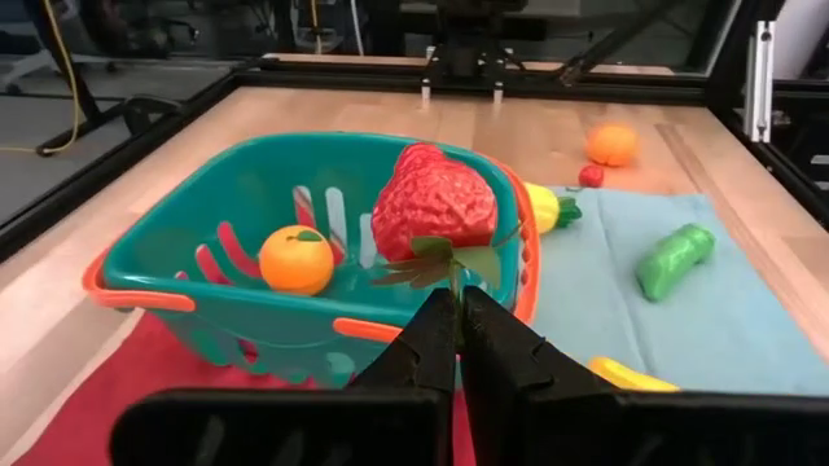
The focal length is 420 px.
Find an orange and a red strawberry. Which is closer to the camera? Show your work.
Orange: pixel (294, 254), depth ~ 28.9 cm
Red strawberry: pixel (435, 202), depth ~ 10.8 cm
Depths: 10.8 < 28.9
Closer to the camera: red strawberry
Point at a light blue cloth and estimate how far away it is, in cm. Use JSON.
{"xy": [718, 341], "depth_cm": 28.1}
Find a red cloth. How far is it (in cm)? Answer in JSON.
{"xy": [150, 366], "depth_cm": 27.0}
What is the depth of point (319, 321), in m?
0.181
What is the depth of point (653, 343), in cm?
28.0
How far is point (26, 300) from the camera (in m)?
0.318
